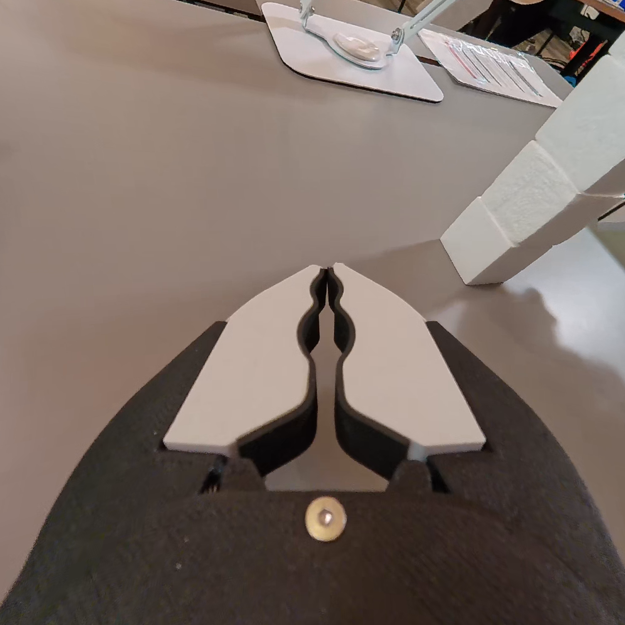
Q: Nearer to camera: the white stepped foam block at pixel column 559, row 185, or the bare grey table at pixel column 148, row 172?
A: the white stepped foam block
Q: What's farther from the viewpoint: the white tilted stand at pixel column 347, row 51 or the surface at column 281, row 109?
A: the white tilted stand at pixel column 347, row 51
Q: Camera distance of the surface at column 313, row 478?
A: 164 mm
Q: How far from the camera would you say the surface at column 468, row 93 is?
A: 466 mm
Q: distance camera the surface at column 237, row 316
A: 99 mm
